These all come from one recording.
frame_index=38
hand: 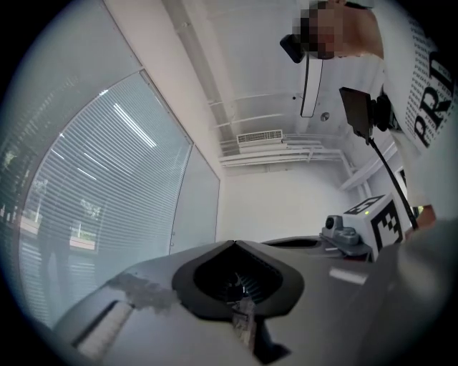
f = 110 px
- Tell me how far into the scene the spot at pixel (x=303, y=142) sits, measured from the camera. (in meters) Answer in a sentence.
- The depth is 2.12 metres.
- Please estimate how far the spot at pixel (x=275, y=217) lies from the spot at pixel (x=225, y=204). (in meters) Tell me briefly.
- Around 1.12 metres, point to point.
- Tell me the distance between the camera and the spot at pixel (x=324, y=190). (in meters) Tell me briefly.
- Somewhere near 2.06 metres.
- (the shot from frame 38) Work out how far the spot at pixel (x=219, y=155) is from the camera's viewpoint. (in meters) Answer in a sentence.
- It's 2.57 metres away.
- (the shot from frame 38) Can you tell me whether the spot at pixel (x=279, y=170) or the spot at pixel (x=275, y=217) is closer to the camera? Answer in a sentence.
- The nearer one is the spot at pixel (x=275, y=217).
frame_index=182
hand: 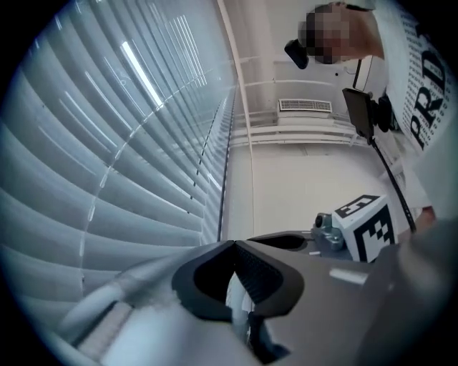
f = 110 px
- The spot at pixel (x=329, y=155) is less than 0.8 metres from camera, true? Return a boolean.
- False
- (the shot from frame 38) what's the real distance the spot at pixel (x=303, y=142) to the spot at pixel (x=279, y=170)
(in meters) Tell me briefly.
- 0.89 metres
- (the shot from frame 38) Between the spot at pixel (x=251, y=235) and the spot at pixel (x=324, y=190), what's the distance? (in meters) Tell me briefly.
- Best guess: 1.97 metres.
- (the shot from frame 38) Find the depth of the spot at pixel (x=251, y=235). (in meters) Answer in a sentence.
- It's 2.00 metres away.
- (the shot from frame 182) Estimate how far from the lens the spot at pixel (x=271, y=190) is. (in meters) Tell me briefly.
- 1.59 metres from the camera.
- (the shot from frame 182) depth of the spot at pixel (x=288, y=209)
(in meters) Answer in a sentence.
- It's about 1.40 metres away.
